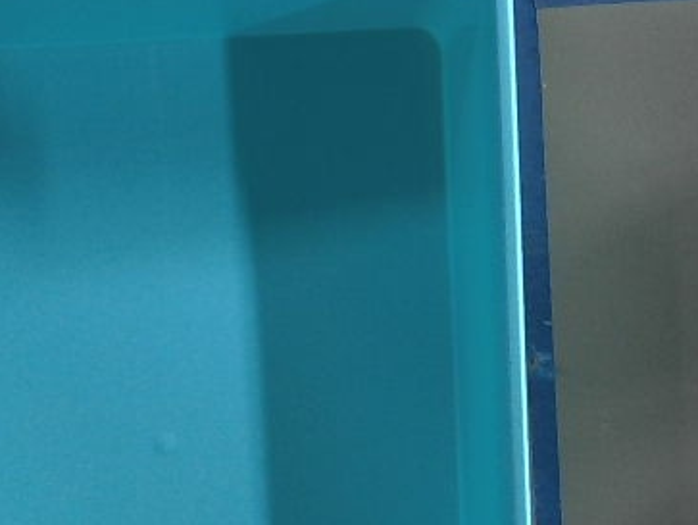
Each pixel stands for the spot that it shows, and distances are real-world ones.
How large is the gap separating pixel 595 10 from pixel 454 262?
10.6 cm

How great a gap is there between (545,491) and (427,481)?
0.149 feet

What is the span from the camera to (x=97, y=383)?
346 millimetres

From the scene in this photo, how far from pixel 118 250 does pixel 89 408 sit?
0.062 meters

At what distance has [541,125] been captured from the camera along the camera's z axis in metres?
0.331

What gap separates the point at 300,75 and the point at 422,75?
0.045m

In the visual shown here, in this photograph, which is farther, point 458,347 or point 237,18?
point 458,347

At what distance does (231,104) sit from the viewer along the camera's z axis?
1.089 feet

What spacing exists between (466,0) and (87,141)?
15.4 centimetres

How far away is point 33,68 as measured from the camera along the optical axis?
33.3 centimetres

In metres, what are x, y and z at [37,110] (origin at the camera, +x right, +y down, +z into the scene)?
(-0.116, -0.057, 0.335)

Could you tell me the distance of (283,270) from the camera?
0.339m

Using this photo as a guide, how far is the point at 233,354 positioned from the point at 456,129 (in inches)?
4.70

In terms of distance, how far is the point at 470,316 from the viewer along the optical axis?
0.312 m

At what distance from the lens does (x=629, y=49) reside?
326 millimetres

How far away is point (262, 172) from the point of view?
334mm

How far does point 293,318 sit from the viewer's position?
34.1 cm

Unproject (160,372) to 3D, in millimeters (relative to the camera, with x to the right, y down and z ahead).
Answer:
(-72, 42, 345)

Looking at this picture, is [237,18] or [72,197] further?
[72,197]

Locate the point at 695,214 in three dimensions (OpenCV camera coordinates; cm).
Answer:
(13.0, -1.8, 33.2)
